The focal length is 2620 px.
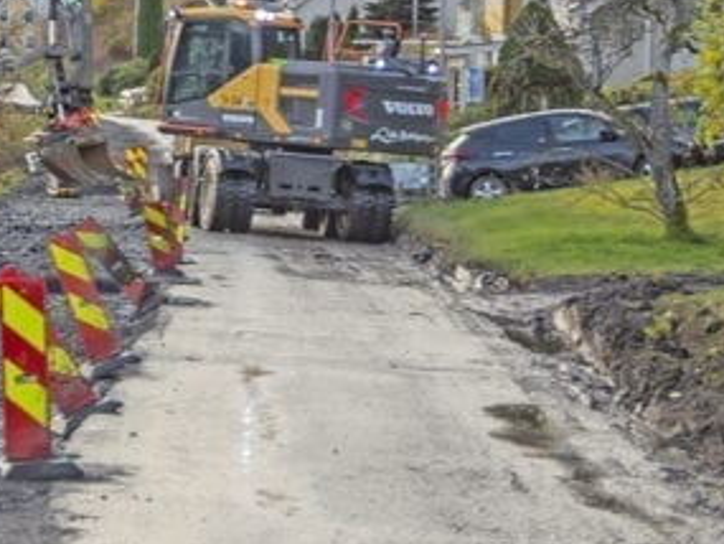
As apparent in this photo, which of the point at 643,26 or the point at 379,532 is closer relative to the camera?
the point at 379,532

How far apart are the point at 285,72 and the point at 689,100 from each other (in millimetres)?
9542

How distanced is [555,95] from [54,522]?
153ft

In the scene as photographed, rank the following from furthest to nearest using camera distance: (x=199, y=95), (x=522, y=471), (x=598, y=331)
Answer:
(x=199, y=95), (x=598, y=331), (x=522, y=471)

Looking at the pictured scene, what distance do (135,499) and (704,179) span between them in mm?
26655

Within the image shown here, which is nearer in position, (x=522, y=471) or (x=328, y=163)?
(x=522, y=471)

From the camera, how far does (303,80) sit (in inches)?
1530

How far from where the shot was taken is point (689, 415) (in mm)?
18536

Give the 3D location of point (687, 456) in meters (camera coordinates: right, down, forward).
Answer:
(2.13, 1.21, 17.36)

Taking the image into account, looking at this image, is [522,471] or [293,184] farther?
[293,184]

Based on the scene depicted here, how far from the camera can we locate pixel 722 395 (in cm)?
1862

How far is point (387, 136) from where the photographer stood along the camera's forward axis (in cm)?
3892

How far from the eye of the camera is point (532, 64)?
185 ft

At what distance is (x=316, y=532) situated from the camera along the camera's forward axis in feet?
42.8

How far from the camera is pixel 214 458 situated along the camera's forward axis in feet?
51.1

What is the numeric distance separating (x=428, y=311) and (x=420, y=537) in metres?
14.7

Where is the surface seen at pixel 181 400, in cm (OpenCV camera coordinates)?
(-127, 90, 1848)

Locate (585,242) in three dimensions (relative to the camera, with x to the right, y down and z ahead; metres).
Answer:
(2.86, -0.38, 33.79)

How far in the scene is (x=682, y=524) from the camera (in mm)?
14313

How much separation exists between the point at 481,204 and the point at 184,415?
2536cm

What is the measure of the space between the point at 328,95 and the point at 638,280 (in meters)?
11.3

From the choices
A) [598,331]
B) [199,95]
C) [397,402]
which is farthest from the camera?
[199,95]

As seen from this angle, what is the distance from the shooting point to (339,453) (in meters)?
16.1
